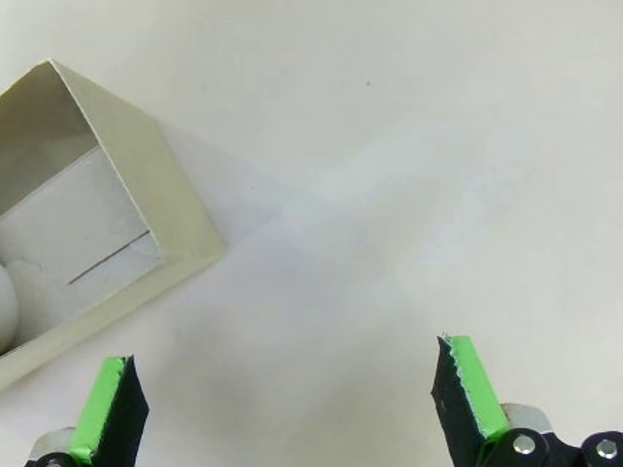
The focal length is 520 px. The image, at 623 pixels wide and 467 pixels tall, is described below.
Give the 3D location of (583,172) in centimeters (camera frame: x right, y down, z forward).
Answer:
(13.6, -3.0, 23.5)

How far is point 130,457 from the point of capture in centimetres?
11.5

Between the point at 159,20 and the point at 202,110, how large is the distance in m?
0.059

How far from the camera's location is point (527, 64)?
0.240 meters

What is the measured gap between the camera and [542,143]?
23.8cm

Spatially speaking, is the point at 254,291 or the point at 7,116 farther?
the point at 254,291

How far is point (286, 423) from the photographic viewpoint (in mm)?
240

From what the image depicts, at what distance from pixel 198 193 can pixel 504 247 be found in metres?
0.149

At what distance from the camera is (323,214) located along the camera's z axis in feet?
0.799

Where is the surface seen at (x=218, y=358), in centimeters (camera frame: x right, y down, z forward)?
(-4.4, 6.0, 24.4)

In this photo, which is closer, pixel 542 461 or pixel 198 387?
pixel 542 461

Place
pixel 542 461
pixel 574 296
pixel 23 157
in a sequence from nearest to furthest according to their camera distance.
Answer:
pixel 542 461 < pixel 23 157 < pixel 574 296

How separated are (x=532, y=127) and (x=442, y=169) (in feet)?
0.171

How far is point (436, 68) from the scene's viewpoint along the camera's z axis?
0.243m

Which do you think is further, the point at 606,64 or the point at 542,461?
the point at 606,64

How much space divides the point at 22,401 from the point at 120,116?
173 mm

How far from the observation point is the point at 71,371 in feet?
0.816

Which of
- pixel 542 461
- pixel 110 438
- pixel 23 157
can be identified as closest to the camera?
pixel 542 461

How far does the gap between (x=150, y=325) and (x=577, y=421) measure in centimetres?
22.0

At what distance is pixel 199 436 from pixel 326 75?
18.8 centimetres

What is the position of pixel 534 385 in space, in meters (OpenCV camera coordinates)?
(0.109, 0.074, 0.232)

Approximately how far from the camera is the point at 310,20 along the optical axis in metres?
0.249

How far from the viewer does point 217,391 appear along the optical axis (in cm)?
24.3
